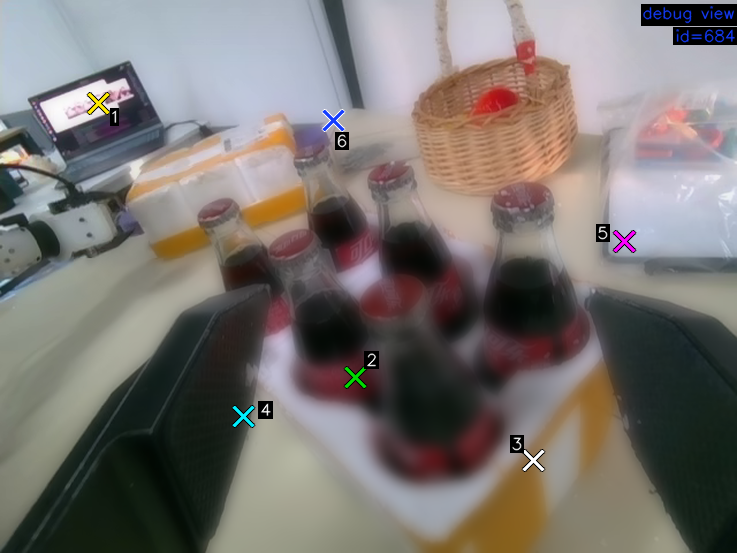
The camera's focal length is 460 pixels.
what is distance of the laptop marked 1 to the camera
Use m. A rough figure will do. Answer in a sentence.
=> The laptop marked 1 is at a depth of 1.48 metres.
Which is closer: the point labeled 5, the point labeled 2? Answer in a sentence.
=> Weighing the point labeled 5 against the point labeled 2 for camera distance, the nearer is the point labeled 2.
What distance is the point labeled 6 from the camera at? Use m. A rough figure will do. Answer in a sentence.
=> The camera depth at the point labeled 6 is 0.92 metres.
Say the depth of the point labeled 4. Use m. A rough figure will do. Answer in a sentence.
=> Along the camera's viewing axis, the point labeled 4 is 0.08 metres out.
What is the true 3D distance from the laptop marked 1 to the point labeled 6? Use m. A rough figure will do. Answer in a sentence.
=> The laptop marked 1 and the point labeled 6 sit about 1.02 metres from each other.
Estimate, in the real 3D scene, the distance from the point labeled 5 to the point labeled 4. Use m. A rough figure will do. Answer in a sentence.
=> The vector from the point labeled 5 to the point labeled 4 has a length of 0.39 metres.
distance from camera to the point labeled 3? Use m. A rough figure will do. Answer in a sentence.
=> In camera coordinates, the point labeled 3 has a depth of 0.19 metres.
